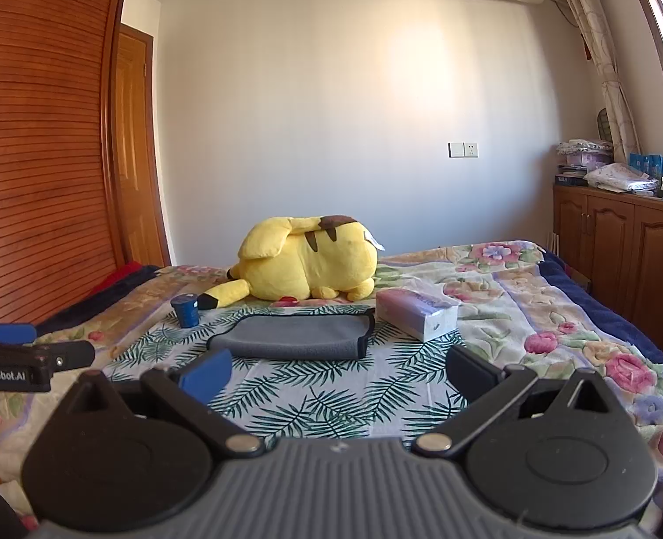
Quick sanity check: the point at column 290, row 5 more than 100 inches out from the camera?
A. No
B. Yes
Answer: A
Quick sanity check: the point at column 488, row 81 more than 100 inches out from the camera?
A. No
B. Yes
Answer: A
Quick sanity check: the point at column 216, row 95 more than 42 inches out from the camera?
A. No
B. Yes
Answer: B
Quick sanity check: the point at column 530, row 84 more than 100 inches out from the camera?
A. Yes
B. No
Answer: B
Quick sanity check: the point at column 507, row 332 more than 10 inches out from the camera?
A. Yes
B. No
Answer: A
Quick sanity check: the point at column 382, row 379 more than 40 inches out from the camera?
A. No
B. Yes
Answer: A
